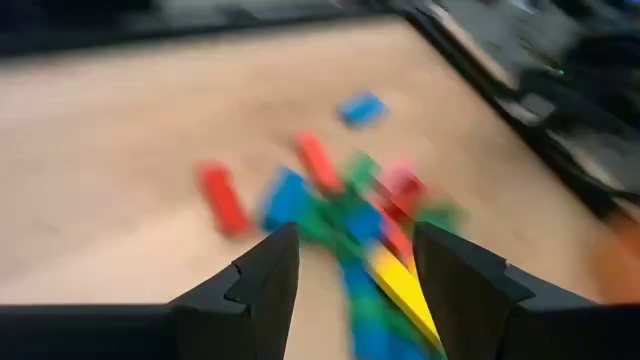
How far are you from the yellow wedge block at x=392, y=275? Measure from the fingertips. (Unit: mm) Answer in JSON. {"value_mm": 224}
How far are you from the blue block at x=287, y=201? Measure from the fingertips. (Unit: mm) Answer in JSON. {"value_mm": 213}
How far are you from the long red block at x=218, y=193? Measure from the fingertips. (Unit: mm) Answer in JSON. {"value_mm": 229}
